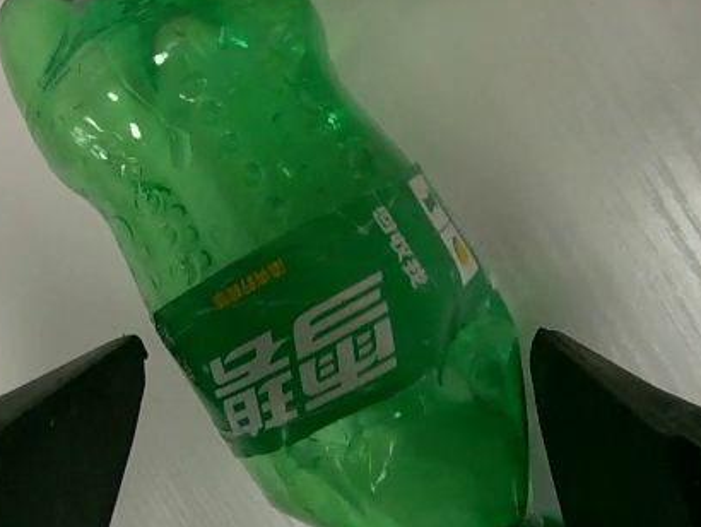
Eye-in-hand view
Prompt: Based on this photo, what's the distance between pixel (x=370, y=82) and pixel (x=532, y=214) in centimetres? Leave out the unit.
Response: 5.0

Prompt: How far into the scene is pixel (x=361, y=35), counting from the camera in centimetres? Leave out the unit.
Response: 16.4

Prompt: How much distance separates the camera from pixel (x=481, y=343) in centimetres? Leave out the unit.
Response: 12.5

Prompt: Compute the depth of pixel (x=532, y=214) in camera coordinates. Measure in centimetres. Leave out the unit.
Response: 15.8

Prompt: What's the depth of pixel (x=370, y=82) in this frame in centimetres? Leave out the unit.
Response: 16.5

